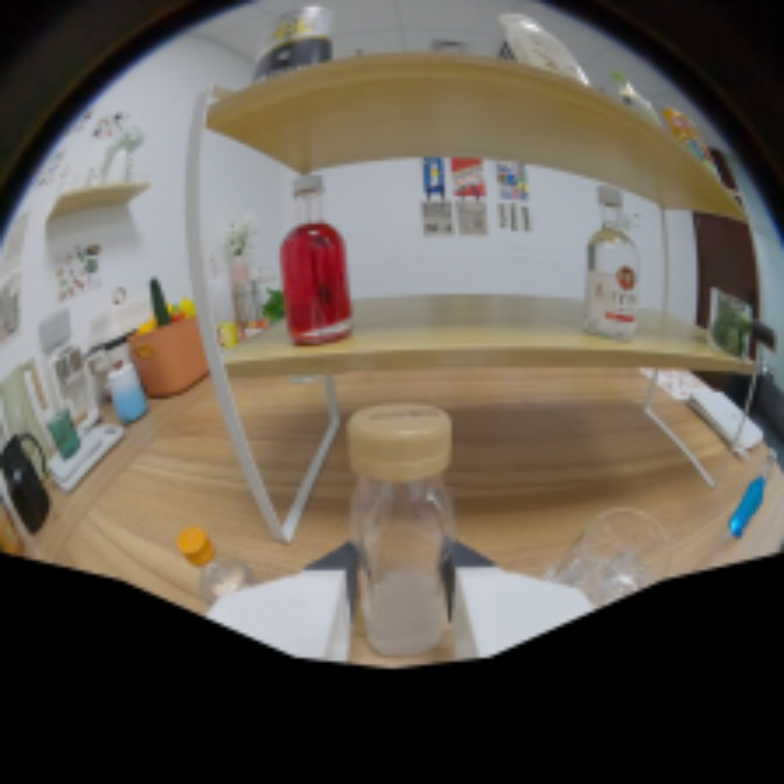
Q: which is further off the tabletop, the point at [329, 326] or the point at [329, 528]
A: The point at [329, 326] is higher.
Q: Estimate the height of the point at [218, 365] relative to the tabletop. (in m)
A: It's 0.159 m up.
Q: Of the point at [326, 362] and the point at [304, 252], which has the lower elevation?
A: It's the point at [326, 362].
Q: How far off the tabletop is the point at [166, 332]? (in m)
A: Its height is 0.140 m.
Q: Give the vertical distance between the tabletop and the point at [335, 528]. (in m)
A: Its height is 0.000 m.
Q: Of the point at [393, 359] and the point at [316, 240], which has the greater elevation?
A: The point at [316, 240] is higher.
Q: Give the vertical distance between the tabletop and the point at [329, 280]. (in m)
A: Its height is 0.195 m.
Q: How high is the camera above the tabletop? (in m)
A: It's 0.205 m up.
